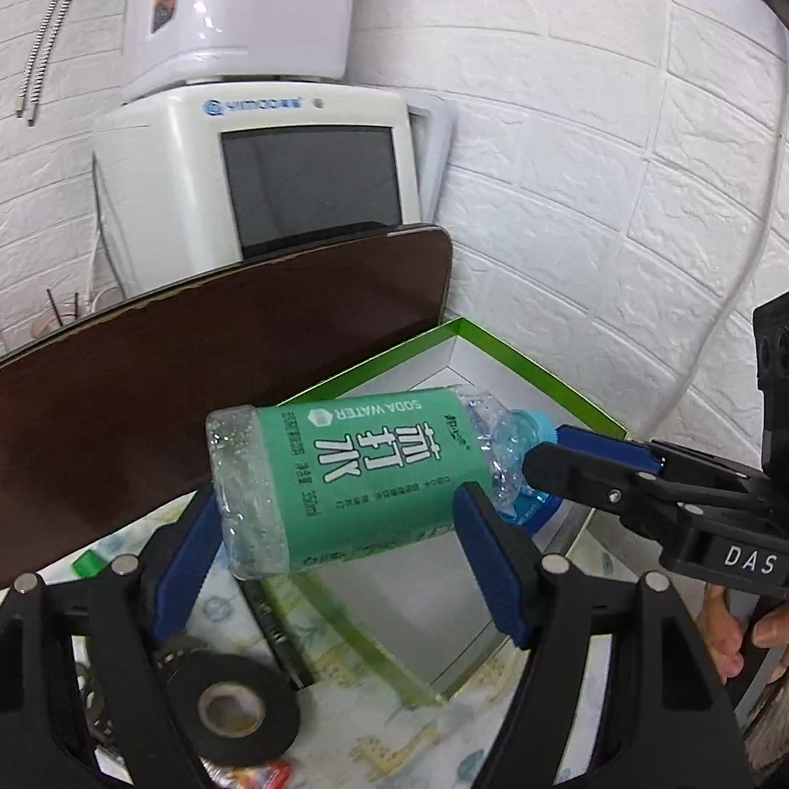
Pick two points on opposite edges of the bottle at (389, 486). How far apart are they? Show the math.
Real span ≈ 5.0 cm
Opposite edges: (374, 396), (399, 545)
Span in the image = √((399 − 374)² + (545 − 396)²) = 151 px
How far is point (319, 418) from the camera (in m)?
0.12
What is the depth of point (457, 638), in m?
0.21
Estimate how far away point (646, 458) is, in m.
0.13
